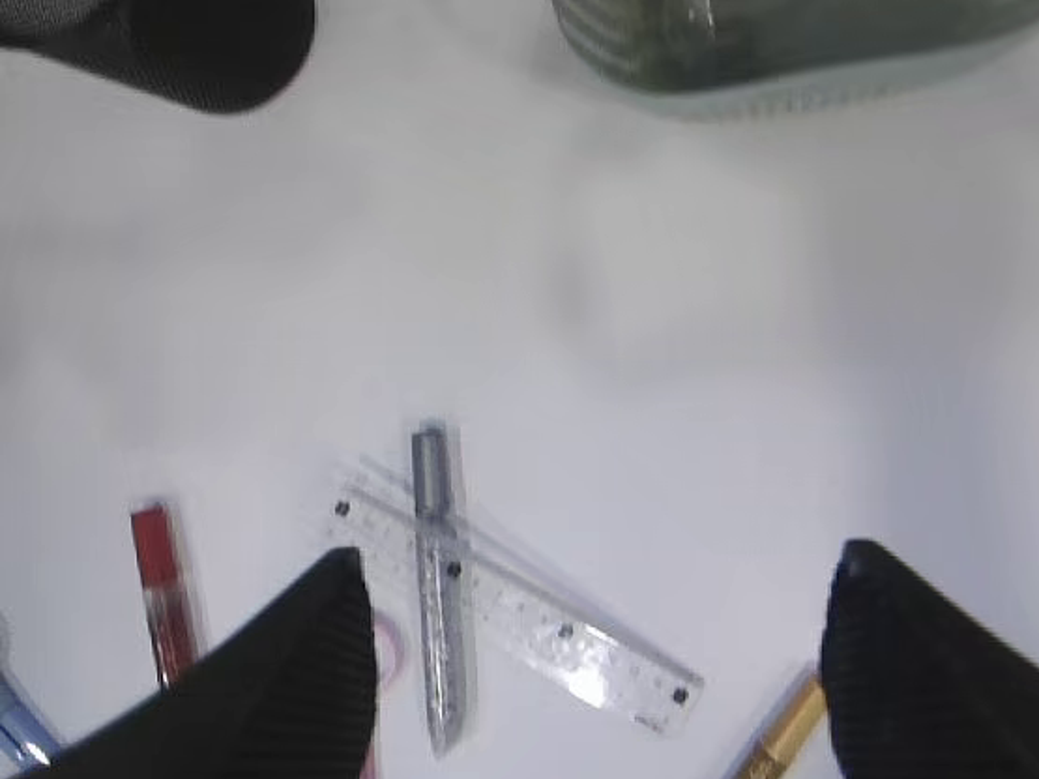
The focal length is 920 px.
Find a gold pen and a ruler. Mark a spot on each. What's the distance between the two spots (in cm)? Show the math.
Gold pen: at (789, 731), depth ≈ 33.6 cm
Ruler: at (613, 669), depth ≈ 35.8 cm
Difference across the image ≈ 6.6 cm
Depth difference = 35.8 - 33.6 = 2.2 cm
Total distance = √(difference across the image² + depth difference²) = √(6.6² + 2.2²) = 7.0 cm
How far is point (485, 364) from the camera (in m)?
0.364
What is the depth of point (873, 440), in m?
0.334
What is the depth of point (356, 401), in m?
0.376
